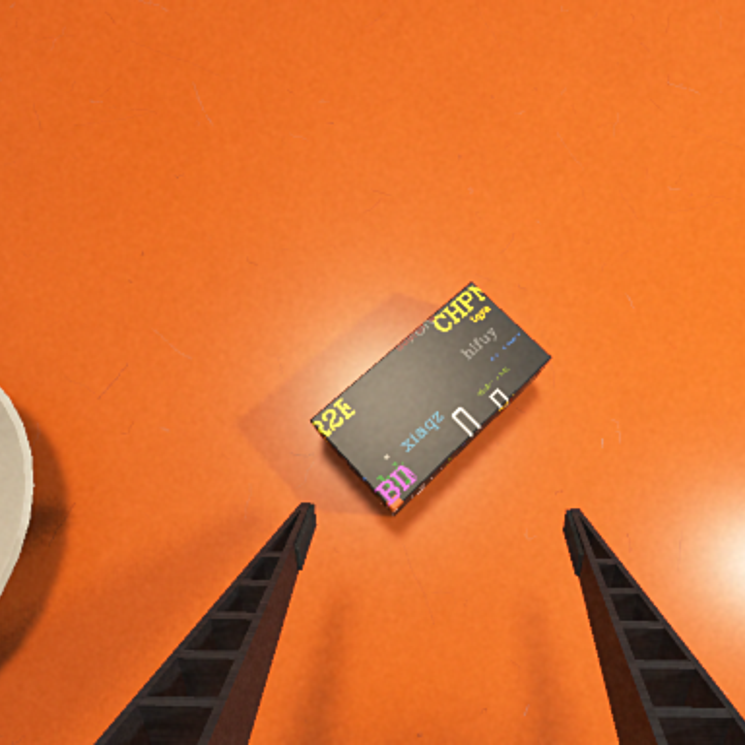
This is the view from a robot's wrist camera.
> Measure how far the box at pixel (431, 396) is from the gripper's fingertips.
8.2 centimeters
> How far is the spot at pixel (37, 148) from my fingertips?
32.0 centimeters
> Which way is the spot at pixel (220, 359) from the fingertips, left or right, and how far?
Left 11.4 centimeters
